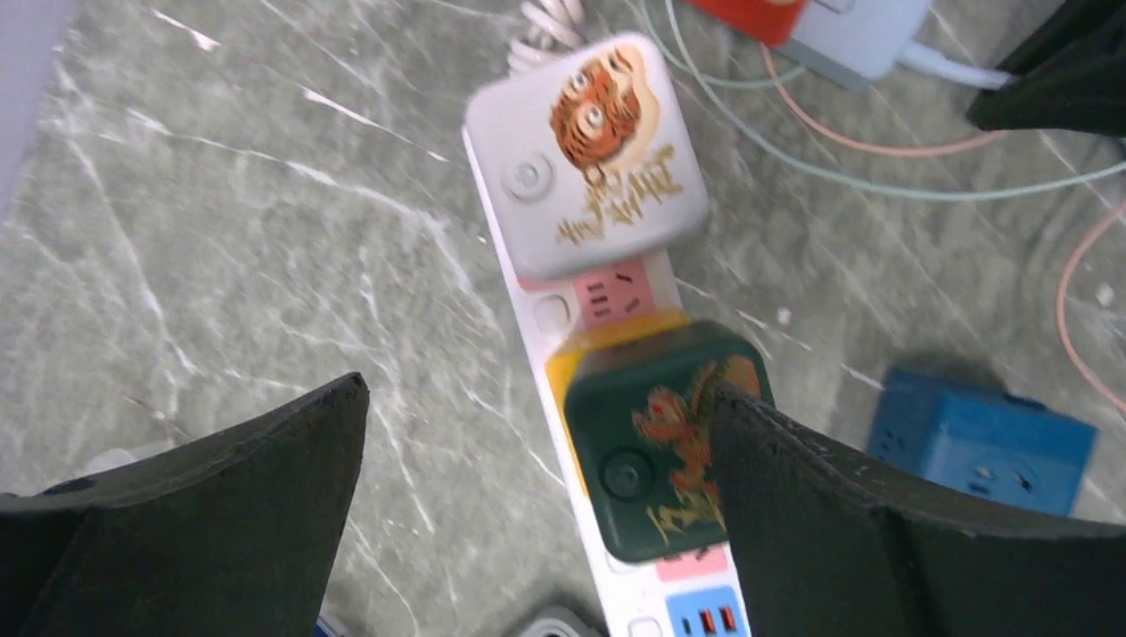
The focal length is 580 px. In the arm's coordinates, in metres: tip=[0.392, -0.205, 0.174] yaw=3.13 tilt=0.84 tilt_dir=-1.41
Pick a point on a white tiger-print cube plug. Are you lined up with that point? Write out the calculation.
White tiger-print cube plug: at (591, 159)
Spot straight below the gripper: (606, 338)
Error right in the picture ~ 0.011 m, after correcting for the viewing angle (in raw pixels, the point is left of the landing spot)
Error up in the picture ~ 0.061 m
Picture right, in the arm's axes = (cos(yaw), sin(yaw)) = (cos(3.13), sin(3.13)) = (-1.000, 0.012)
Picture up, in the arm's axes = (-sin(yaw), cos(yaw)) = (-0.012, -1.000)
Move = error right * picture right + error up * picture up = 0.011 * (-1.000, 0.012) + 0.061 * (-0.012, -1.000) = (-0.012, -0.061) m
Target = tip + move = (0.392, -0.205) + (-0.012, -0.061) = (0.380, -0.266) m
Length of the move = sqrt((-0.012)**2 + (-0.061)**2) = 0.062 m
Lined up (within 0.02 m)? 0.062 >= 0.02, so no
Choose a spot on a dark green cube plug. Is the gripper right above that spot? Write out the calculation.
Dark green cube plug: at (657, 458)
Spot straight below the gripper: (606, 338)
Error right in the picture ~ 0.031 m
Error up in the picture ~ -0.021 m
Picture right, in the arm's axes = (cos(yaw), sin(yaw)) = (cos(3.13), sin(3.13)) = (-1.000, 0.012)
Picture up, in the arm's axes = (-sin(yaw), cos(yaw)) = (-0.012, -1.000)
Move = error right * picture right + error up * picture up = 0.031 * (-1.000, 0.012) + (-0.021) * (-0.012, -1.000) = (-0.031, 0.021) m
Target = tip + move = (0.392, -0.205) + (-0.031, 0.021) = (0.361, -0.184) m
Length of the move = sqrt((-0.031)**2 + 0.021**2) = 0.037 m
Lined up (within 0.02 m)? 0.037 >= 0.02, so no
